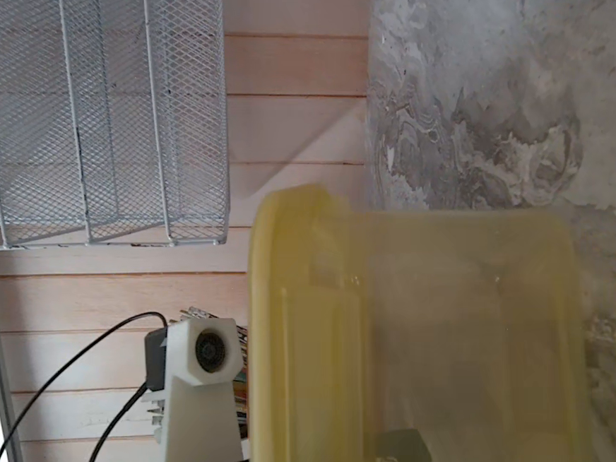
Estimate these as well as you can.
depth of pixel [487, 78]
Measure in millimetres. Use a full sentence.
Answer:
The distance between the lens and pixel [487, 78] is 203 millimetres.
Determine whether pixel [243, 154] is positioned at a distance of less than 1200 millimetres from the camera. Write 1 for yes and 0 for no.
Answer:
1
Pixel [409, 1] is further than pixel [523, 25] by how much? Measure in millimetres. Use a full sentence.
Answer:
From the viewpoint, pixel [409, 1] is farther than pixel [523, 25] by approximately 137 millimetres.
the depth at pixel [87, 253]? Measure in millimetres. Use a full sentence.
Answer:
Measured from the camera, pixel [87, 253] is 544 millimetres away.
